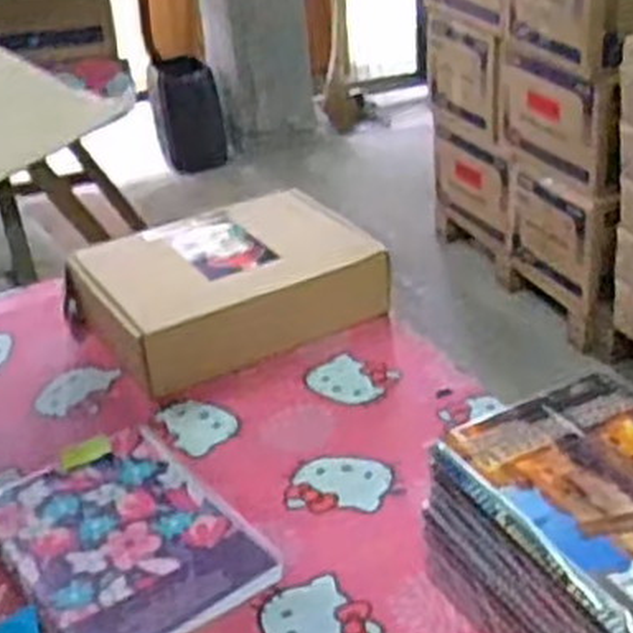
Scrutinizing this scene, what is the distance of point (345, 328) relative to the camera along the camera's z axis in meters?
1.037

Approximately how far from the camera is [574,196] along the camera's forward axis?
2.346 meters

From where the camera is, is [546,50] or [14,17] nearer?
[14,17]

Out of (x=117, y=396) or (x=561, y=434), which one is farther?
(x=117, y=396)

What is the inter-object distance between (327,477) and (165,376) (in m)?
0.191

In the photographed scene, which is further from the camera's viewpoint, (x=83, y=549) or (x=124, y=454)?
(x=124, y=454)

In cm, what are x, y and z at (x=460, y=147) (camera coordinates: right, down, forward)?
(39.1, -45.9, 274.7)

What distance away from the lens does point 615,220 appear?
7.312ft

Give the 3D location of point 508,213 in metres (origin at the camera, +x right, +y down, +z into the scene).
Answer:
(0.501, -0.268, 2.639)

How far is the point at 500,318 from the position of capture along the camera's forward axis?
265.5 cm

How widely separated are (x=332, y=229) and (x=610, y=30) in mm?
1244

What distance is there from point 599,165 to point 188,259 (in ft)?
4.728

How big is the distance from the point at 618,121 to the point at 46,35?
115.5 cm

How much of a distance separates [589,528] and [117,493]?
1.293 ft

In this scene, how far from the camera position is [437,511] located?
69.3cm

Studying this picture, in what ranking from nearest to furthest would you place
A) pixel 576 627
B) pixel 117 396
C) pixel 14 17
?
pixel 576 627, pixel 117 396, pixel 14 17

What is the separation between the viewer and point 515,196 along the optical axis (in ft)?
8.486

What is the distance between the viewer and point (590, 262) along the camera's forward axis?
236.2 centimetres

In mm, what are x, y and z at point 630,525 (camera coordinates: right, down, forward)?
(186, 123, 603)

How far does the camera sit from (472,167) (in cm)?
273.1

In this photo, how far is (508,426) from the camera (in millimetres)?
694

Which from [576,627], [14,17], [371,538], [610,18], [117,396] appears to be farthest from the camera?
[610,18]

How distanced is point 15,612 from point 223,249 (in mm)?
427
